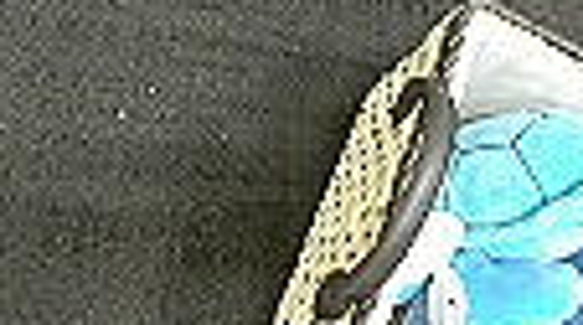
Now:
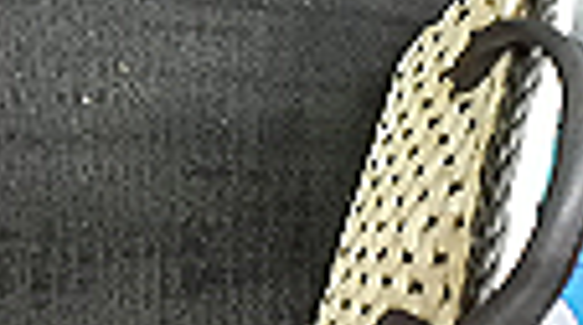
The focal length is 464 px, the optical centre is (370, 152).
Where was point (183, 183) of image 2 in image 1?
[189, 182]
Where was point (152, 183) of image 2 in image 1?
[166, 180]
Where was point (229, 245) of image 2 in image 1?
[221, 232]
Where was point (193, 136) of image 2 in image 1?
[200, 147]
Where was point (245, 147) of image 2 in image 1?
[239, 157]
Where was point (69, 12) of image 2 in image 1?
[115, 48]
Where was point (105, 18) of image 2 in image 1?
[141, 53]
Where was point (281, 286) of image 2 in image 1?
[258, 267]
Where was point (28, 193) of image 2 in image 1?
[74, 181]
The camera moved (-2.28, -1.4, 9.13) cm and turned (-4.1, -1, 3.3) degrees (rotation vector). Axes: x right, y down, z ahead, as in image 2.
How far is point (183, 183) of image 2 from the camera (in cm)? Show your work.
Match in image 1: (189, 182)
Lens distortion: small
With the camera's turn undone = (189, 182) rotated by (4.1, 1, -3.3) degrees = (200, 159)
Parallax in y = 159 - 183 = -24 px
Pixels from centre = 159 - 152 = 7 px
Depth = (focal length · move down - pixels from centre · move ahead) / parallax = (464 · (-1.4) - 7 · 9.13) / (-24) = (-649.6 - 63.91) / (-24) = -713.51 / (-24) = 29.7 cm
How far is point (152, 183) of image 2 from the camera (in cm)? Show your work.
Match in image 1: (166, 180)
Lens distortion: small
With the camera's turn undone = (166, 180) rotated by (4.1, 1, -3.3) degrees = (177, 158)
Parallax in x = 177 - 152 = 25 px
Pixels from centre = 177 - 370 = -193 px
Depth = (focal length · move right - pixels from centre · move ahead) / parallax = (464 · (-2.28) - (-193) · 9.13) / 25 = (-1057.92 - (-1762.09)) / 25 = 704.17 / 25 = 28.2 cm
